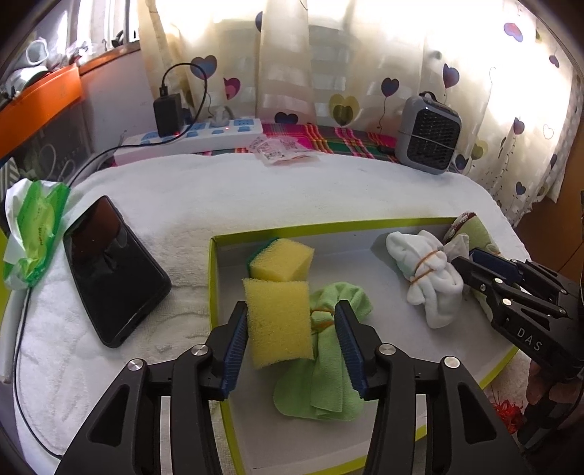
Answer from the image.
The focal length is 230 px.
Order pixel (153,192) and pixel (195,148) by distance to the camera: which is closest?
Pixel (153,192)
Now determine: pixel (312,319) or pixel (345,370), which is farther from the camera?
Pixel (312,319)
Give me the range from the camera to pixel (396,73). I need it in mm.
298 millimeters
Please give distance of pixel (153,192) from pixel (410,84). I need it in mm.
484 millimeters
